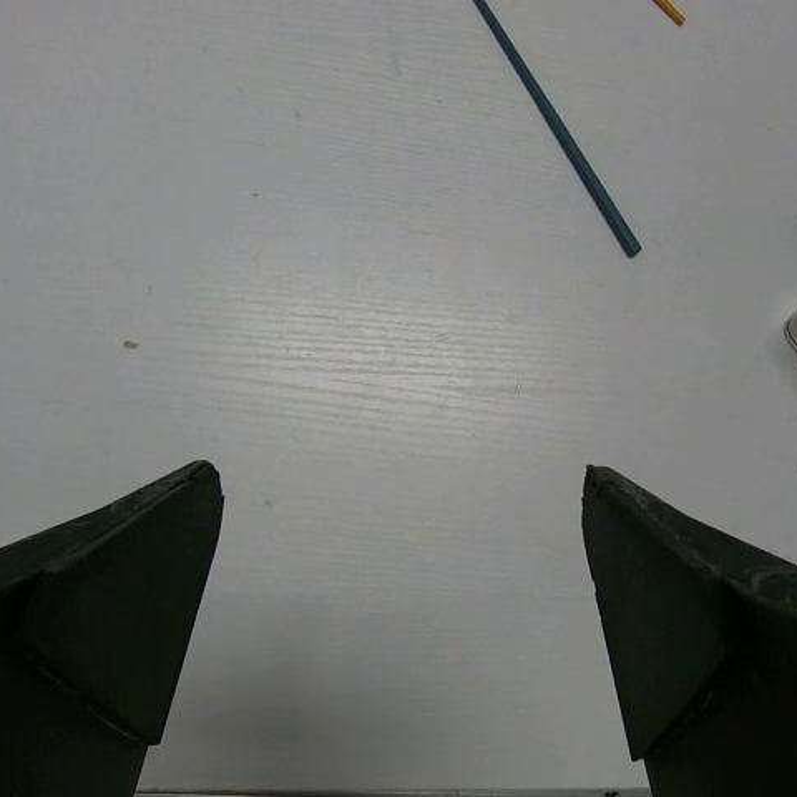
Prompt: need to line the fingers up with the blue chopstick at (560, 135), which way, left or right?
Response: right

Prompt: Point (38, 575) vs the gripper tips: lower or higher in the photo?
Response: lower

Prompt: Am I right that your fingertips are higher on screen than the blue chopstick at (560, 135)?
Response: no

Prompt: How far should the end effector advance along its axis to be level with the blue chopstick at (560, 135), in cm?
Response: approximately 27.6 centimetres

